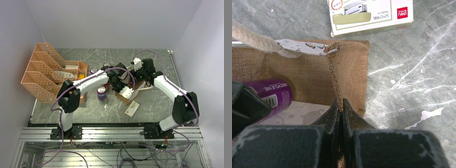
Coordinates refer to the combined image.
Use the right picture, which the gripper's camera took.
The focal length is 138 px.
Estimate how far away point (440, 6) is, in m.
0.188
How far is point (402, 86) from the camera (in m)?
0.230
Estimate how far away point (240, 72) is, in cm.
23.4
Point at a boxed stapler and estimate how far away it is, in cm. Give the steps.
Position in the image: (370, 15)
Endpoints: (330, 18), (413, 18)
Apparent span = 413 - 330 = 83 px
Physical span ≈ 11.1 cm
Depth = focal length · physical span / apparent span = 138 · 11.1 / 83 = 18.5 cm
